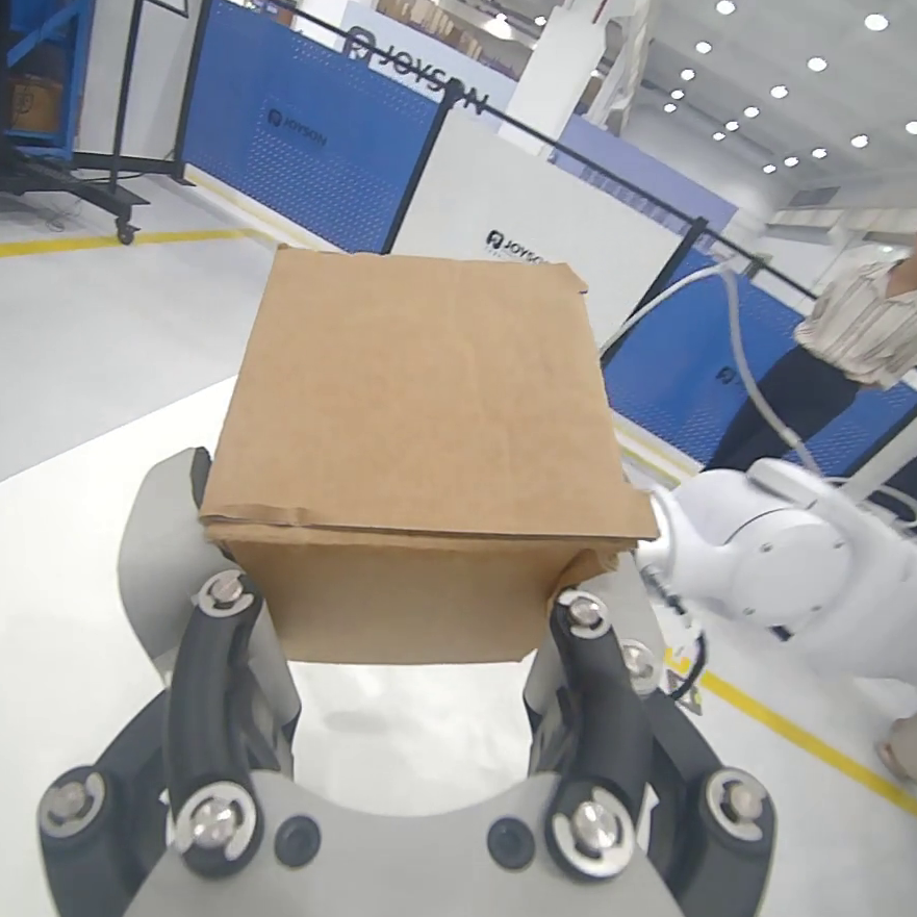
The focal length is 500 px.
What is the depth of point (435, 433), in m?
0.098
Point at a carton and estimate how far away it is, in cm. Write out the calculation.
Location: (417, 432)
Endpoints: (215, 451), (624, 473)
Span in the image = sqrt((624 - 215)**2 + (473 - 451)**2) = 410 px
True span ~ 7.7 cm
Distance = focal length * true span / span in the image = 500 * 7.7 / 410 = 9.4 cm
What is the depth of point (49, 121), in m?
2.266
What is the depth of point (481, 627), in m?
0.120
